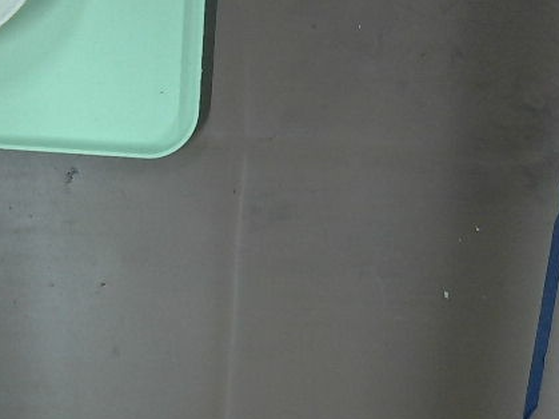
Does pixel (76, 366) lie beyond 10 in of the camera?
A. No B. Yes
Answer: B. Yes
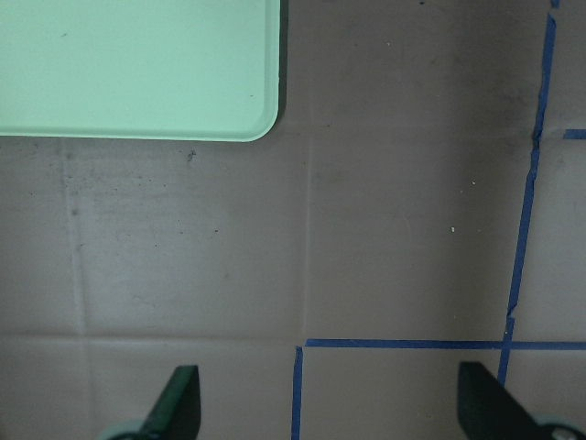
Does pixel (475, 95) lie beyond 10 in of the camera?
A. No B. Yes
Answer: B. Yes
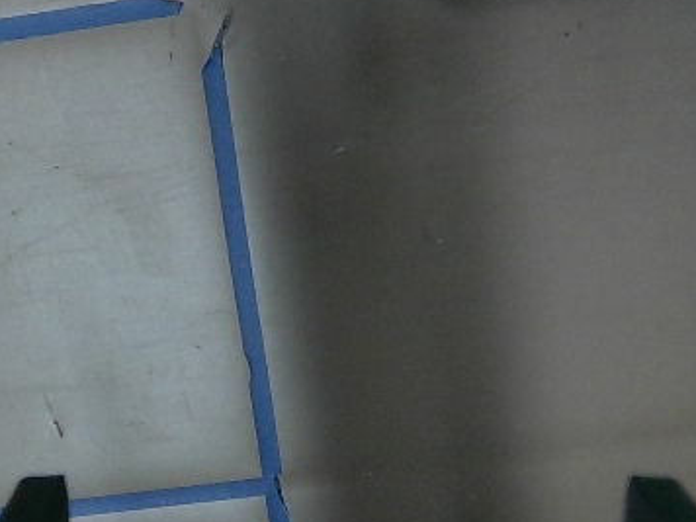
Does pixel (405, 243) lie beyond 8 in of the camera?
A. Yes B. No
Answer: A. Yes
